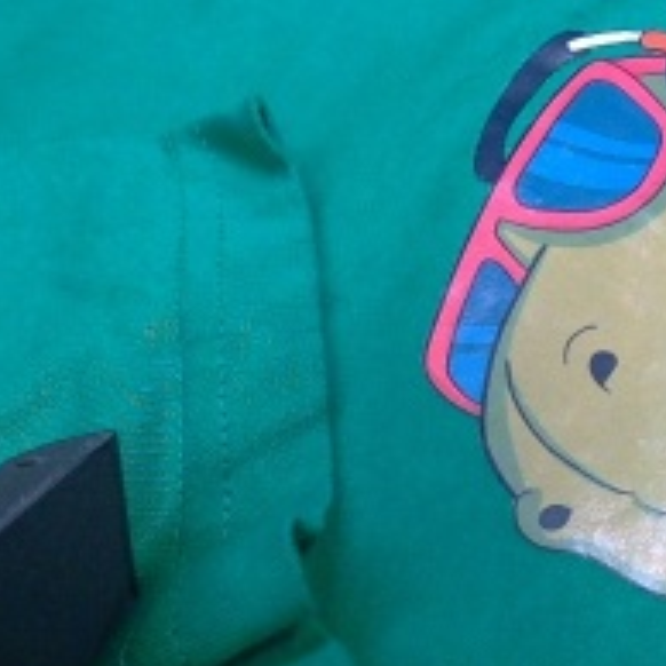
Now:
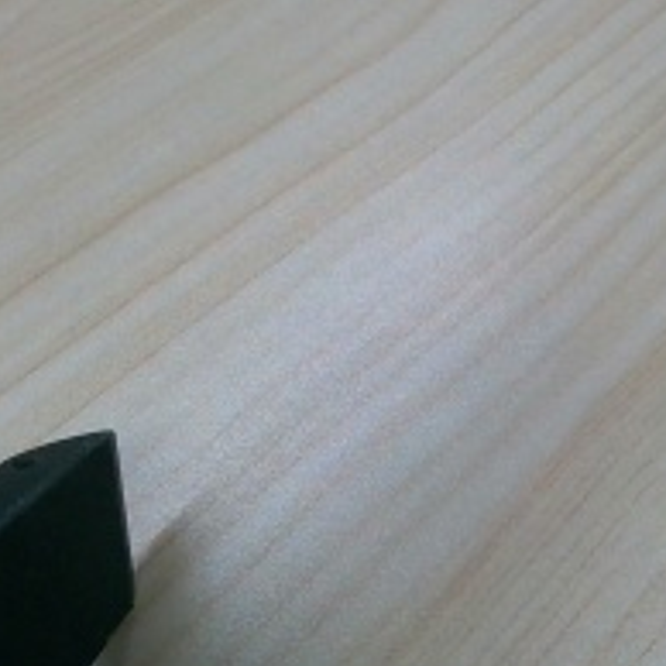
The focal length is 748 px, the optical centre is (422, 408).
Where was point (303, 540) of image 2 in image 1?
out of view
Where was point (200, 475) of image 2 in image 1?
out of view
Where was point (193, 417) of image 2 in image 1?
out of view
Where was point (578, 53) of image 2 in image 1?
out of view
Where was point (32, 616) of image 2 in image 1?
on the gripper
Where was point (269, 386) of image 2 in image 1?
out of view
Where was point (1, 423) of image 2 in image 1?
out of view
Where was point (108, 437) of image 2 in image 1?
on the gripper
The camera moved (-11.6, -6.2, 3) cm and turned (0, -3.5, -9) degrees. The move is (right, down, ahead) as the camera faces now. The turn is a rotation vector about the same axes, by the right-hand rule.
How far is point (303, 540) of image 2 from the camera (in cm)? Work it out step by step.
Same point in image 1: out of view, so can't triangulate
Estimated depth: about 10.0 cm
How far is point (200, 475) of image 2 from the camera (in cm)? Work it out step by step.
Same point in image 1: out of view, so can't triangulate
Estimated depth: about 10.4 cm
